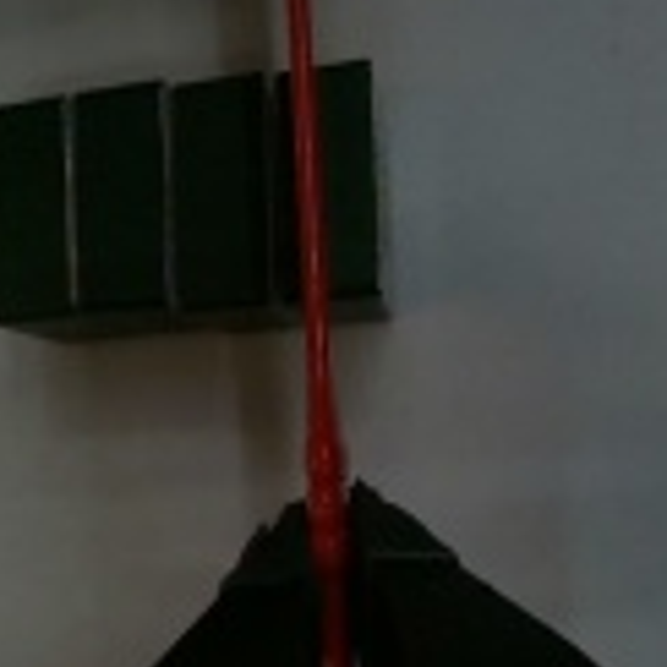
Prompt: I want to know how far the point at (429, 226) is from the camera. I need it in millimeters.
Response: 204 millimeters

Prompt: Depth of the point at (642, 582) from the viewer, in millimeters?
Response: 192 millimeters

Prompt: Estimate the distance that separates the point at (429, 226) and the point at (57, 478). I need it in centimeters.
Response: 10.4 centimeters

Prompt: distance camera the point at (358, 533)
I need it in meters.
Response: 0.120 meters

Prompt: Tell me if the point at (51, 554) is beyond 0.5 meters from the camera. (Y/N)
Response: N

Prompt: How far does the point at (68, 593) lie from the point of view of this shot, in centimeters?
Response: 21.3 centimeters

